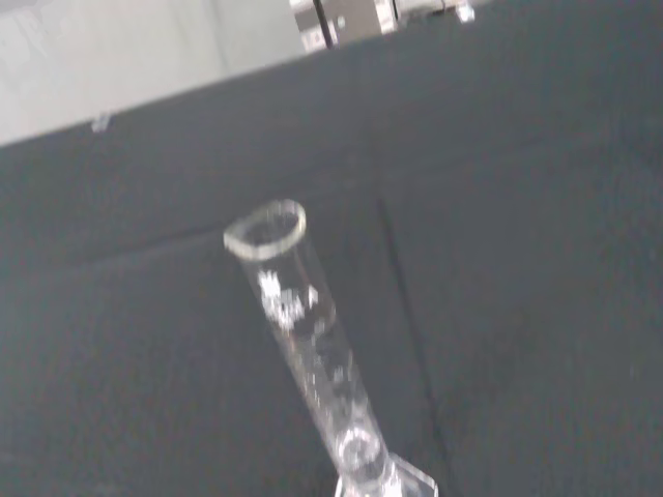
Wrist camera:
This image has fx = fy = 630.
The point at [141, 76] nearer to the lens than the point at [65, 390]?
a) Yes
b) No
b)

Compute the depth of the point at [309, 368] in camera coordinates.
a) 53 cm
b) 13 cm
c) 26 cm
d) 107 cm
c)

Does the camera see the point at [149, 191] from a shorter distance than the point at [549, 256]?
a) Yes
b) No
b)

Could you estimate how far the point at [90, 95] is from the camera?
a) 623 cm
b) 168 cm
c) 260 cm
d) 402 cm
b)

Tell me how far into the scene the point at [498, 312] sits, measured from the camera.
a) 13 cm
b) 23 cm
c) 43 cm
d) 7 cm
c)

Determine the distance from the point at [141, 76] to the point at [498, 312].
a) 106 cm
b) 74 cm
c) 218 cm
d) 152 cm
d)

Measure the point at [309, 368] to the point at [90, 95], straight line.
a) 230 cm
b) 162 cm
b)

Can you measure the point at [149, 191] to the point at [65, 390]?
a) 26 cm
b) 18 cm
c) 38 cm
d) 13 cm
a)

